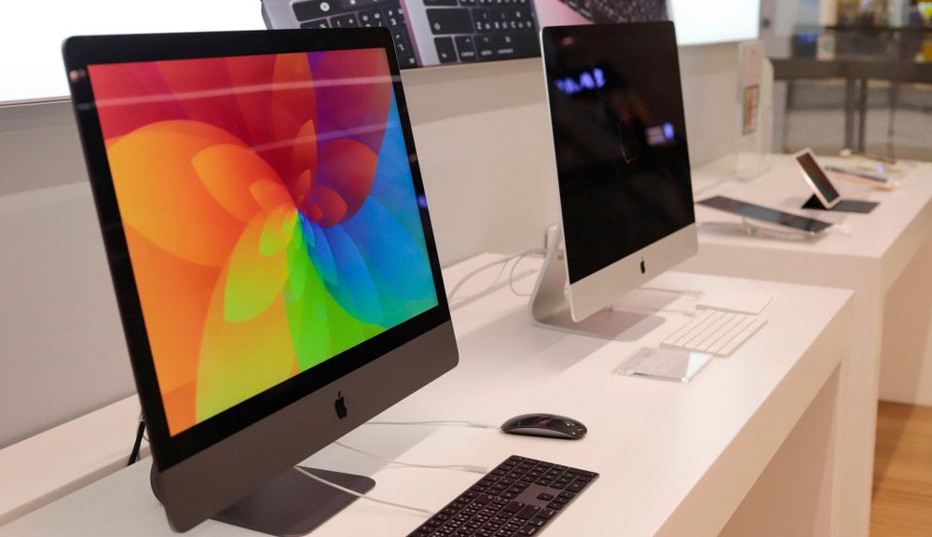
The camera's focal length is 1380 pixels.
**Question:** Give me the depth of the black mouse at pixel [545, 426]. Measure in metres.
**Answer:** Maybe 1.721 metres.

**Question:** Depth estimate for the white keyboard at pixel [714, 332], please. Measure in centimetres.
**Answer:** Maybe 204.4 centimetres.

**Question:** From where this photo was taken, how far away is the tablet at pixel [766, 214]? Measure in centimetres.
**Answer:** Roughly 271.8 centimetres.

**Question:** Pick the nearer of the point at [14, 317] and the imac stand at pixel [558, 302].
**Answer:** Looks like the point at [14, 317].

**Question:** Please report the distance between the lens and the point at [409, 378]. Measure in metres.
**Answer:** About 1.685 metres.

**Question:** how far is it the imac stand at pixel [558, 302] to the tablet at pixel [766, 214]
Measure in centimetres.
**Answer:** Roughly 74.2 centimetres in a straight line.

